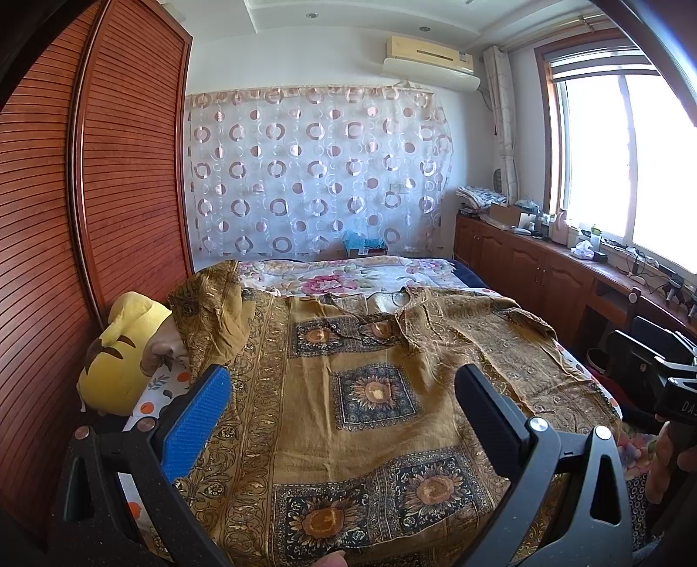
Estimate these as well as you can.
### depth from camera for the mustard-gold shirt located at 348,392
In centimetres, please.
~29.5cm

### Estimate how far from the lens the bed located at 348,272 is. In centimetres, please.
~139.3cm

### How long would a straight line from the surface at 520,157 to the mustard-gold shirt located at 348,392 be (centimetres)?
~230.1cm

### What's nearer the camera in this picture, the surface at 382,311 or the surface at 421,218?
the surface at 382,311

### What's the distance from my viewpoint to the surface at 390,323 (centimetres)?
~42.5cm

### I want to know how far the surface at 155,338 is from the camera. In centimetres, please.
~32.0cm

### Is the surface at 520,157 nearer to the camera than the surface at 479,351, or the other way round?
the surface at 479,351

